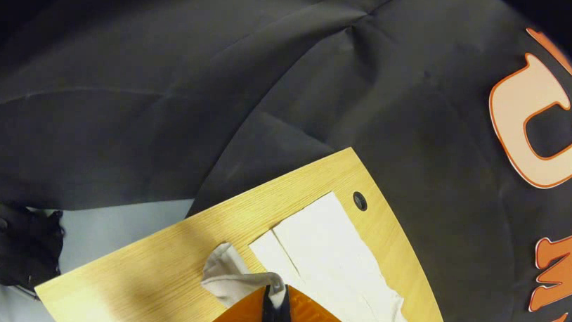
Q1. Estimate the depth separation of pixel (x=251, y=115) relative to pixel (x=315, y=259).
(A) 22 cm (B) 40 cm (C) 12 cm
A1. A

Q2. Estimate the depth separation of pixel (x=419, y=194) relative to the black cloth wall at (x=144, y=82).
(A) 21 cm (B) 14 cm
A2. A

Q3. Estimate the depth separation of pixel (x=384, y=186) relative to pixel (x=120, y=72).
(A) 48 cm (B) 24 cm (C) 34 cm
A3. C

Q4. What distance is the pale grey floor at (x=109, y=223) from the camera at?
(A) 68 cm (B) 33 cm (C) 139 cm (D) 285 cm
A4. A

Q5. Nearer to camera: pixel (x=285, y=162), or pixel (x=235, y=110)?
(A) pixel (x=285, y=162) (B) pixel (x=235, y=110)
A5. B

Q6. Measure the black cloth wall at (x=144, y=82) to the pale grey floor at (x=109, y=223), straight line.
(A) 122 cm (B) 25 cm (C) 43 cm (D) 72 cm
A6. D

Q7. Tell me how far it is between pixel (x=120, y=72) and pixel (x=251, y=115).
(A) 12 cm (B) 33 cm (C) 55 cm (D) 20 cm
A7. B

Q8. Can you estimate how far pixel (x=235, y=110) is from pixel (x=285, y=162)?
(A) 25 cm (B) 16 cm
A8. A

